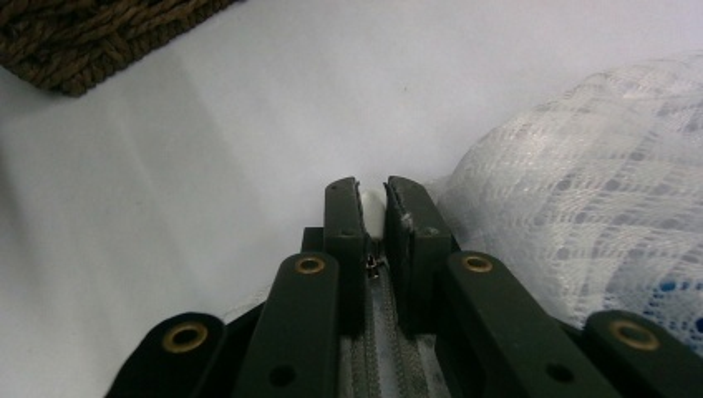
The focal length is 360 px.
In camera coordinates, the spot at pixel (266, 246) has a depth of 115 mm.
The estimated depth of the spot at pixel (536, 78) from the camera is 127 mm.
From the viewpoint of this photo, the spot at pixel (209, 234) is 118 mm away.
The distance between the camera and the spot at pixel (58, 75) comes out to 130 mm.
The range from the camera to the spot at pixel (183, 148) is 130 mm.
